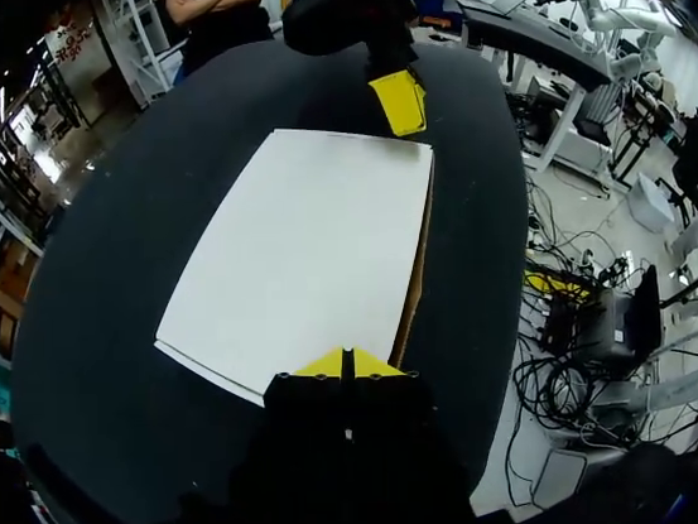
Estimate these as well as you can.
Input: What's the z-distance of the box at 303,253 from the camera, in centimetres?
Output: About 13.4 centimetres.
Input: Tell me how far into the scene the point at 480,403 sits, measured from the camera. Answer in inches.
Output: 5.5 inches from the camera.
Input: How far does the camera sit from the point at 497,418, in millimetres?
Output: Roughly 134 millimetres from the viewpoint.
